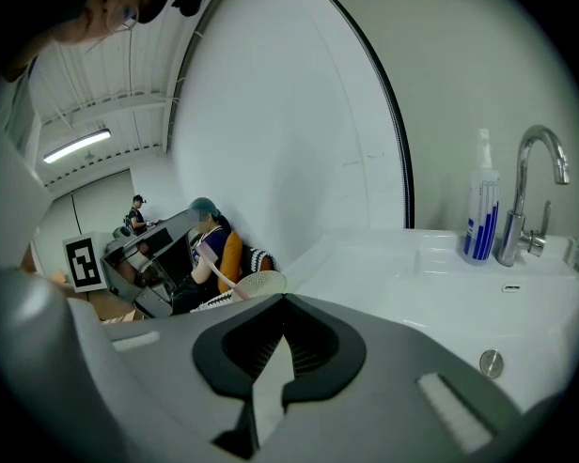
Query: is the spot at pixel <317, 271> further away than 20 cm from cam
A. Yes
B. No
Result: A
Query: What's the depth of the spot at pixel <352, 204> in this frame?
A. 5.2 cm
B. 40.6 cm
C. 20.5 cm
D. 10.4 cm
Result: B
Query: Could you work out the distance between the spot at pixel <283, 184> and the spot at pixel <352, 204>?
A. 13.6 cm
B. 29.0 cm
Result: B
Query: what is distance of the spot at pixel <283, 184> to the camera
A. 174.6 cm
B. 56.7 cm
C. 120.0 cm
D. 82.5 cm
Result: B
